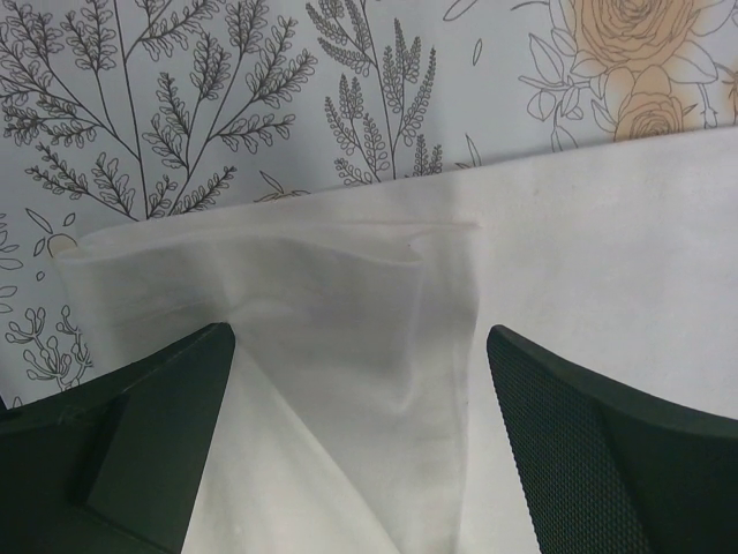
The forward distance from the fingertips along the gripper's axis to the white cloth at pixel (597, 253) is 31 millimeters.
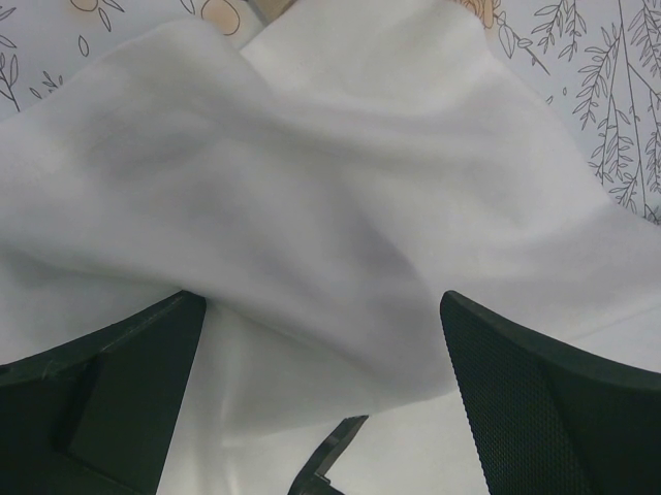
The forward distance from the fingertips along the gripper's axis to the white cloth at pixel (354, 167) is 39 millimeters.
